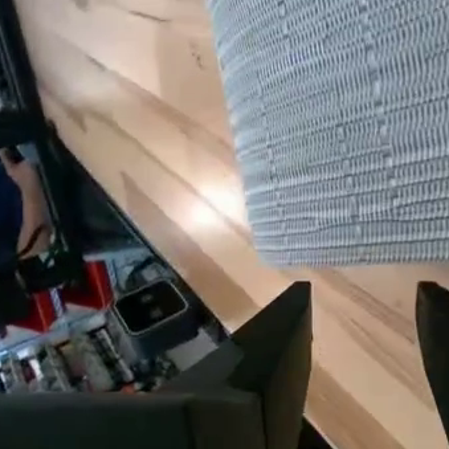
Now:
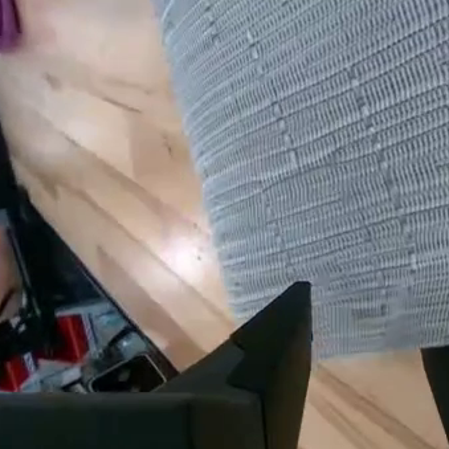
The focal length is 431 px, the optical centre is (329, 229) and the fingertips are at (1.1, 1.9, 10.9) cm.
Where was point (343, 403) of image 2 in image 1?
[365, 314]
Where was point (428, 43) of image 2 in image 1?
out of view
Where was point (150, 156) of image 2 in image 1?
[178, 69]
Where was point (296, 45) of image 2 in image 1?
out of view
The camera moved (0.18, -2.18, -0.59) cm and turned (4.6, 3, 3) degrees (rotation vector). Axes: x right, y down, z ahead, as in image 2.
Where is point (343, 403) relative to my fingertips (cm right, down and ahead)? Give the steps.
Match in image 1: (365, 314)
Lens distortion: small
Without the rotation = (365, 314) rotated by (-4.6, -3, -3) degrees = (348, 349)
Parallax in y = 349 − 403 = -54 px
Pixels from centre = 349 − 229 = 120 px
Depth = (focal length × move down − pixels from centre × move ahead) / parallax = (431 × (-2.18) − 120 × (-0.59)) / (-54) = (-939.58 − (-70.8)) / (-54) = -868.78 / (-54) = 16.1 cm
Right of the camera = (x − centre x) × depth / focal length = (343 − 329) × 16.1 / 431 = 0.5 cm
Down from the camera = (y − centre y) × depth / focal length = (403 − 229) × 16.1 / 431 = 6.5 cm
From the fingertips = (right, down, depth) − fingertips = (0.5, 6.5, 16.1) − (1.1, 1.9, 10.9) = (-0.6, 4.6, 5.2) cm
Between the fingers? no
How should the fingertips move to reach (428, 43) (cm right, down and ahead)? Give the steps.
Match in image 1: out of view, so can't triangulate
Depth by eye ≈ 9.6 cm
Right of the camera = (x − centre x) × depth / focal length = (428 − 329) × 9.6 / 431 = 2.2 cm
Down from the camera = (y − centre y) × depth / focal length = (43 − 229) × 9.6 / 431 = -4.1 cm
From the fingertips = (right, down, depth) − fingertips = (2.2, -4.1, 9.6) − (1.1, 1.9, 10.9) = (1.1, -6.0, -1.3) cm
Between the fingers? no
